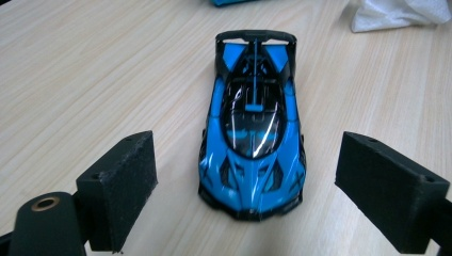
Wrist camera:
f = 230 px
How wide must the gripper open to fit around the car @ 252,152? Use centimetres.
6.4 cm
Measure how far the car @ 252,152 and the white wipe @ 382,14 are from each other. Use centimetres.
21.4 cm
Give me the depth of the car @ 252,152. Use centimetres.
14.6 cm
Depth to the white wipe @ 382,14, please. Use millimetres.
235 mm
